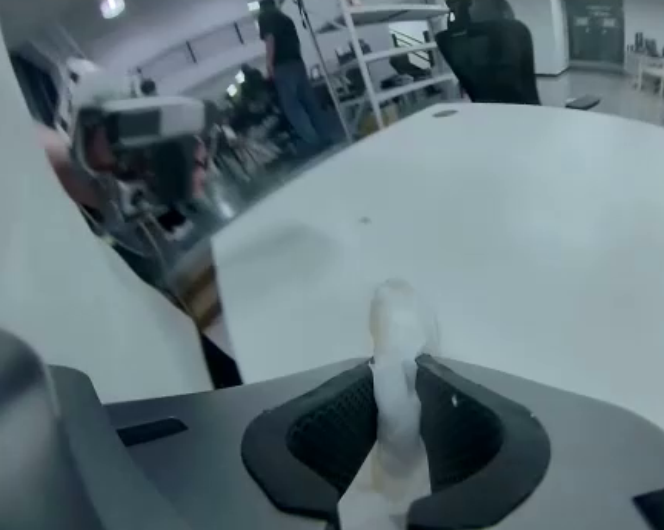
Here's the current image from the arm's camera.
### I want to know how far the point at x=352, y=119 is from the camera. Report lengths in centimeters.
210.2 cm

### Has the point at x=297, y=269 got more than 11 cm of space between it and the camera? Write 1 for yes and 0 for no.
1

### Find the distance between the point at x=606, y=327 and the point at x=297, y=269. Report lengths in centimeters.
23.2 cm

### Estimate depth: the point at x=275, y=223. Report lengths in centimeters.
30.2 cm

